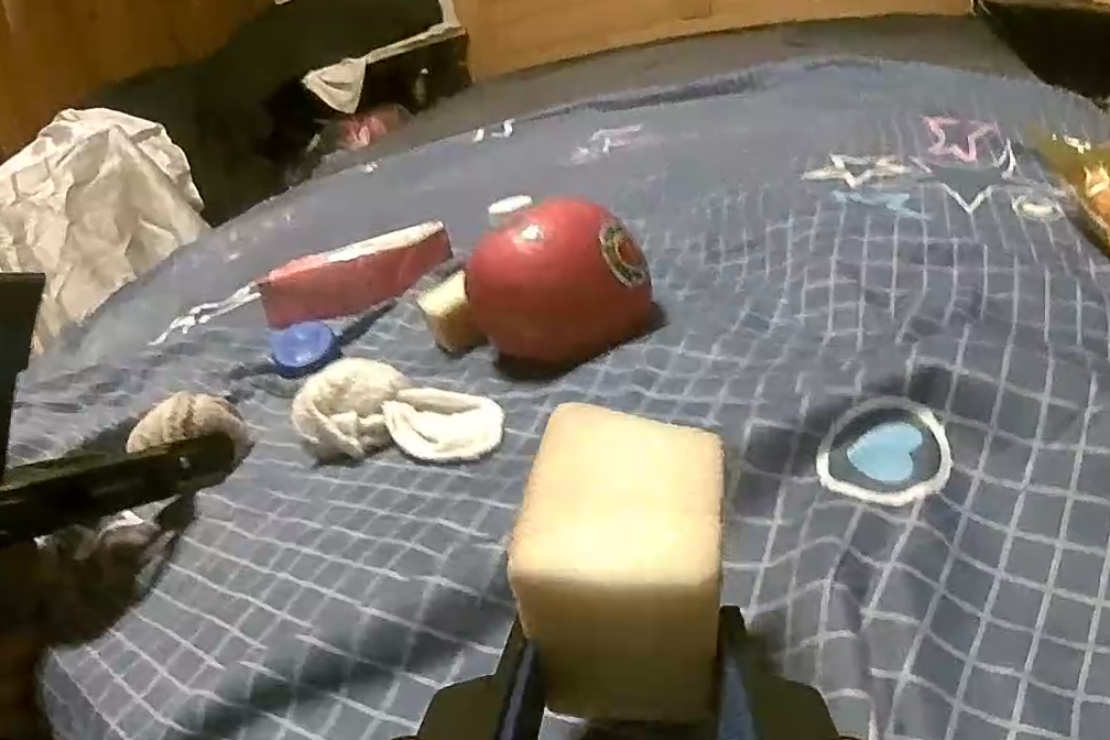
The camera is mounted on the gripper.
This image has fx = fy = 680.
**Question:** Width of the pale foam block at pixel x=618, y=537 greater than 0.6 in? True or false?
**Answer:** true

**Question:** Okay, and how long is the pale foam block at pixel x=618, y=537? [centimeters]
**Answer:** 5.5 cm end to end.

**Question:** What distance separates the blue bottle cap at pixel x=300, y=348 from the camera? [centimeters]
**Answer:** That's 35.1 cm.

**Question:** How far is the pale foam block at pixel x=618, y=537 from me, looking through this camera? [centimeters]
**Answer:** It's roughly 10.3 cm from the lens.

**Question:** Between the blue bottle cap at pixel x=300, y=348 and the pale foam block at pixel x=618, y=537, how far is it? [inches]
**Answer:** Best guess: 12.5 in.

